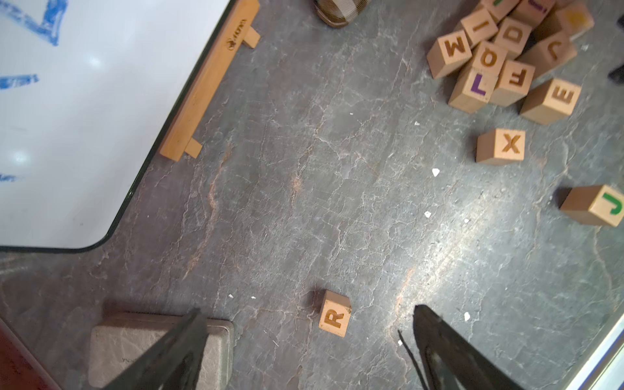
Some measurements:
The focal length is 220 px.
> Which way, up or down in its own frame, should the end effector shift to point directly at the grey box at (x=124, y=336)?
You'd move down.
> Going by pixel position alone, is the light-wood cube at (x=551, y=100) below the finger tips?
No.
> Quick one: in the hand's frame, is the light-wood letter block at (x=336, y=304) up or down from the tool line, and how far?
It's 12.1 cm down.
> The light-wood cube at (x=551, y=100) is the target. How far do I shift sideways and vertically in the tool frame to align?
You'd move 25.7 cm right and 6.6 cm up.
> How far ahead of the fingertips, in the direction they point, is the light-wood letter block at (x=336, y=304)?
Estimated 10.0 cm.
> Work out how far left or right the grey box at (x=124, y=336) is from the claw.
Should be 21.4 cm left.
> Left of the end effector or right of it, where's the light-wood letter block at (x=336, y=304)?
Looks like right.
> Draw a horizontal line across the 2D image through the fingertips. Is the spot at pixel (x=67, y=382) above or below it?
In the 2D image, the spot at pixel (x=67, y=382) is below the fingertips.
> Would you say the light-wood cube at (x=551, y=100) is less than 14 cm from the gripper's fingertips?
No
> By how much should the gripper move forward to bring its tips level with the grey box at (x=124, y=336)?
That'd be 9.4 cm.
